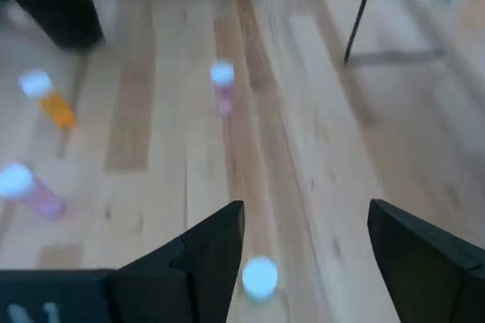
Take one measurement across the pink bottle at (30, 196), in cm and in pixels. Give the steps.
Physical span ≈ 6.6 cm
Edge pixels: (1, 169), (54, 218)
Span in pixels = sqrt((54 - 1)^2 + (218 - 169)^2) = 72 px
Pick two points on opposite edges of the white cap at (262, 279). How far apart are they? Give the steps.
Physical span ≈ 2.6 cm
Edge pixels: (242, 279), (277, 279)
Span in pixels = 277 - 242 = 35 px
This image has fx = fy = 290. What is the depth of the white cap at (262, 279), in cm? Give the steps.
Depth = focal length * physical span / span in pixels = 290 * 2.6 / 35 = 21.5 cm
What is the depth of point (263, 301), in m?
0.261
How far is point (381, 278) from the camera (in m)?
0.280
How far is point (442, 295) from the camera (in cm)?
6.5
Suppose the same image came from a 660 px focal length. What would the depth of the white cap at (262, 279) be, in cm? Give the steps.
Depth = focal length * physical span / span in pixels = 660 * 2.6 / 35 = 49.0 cm
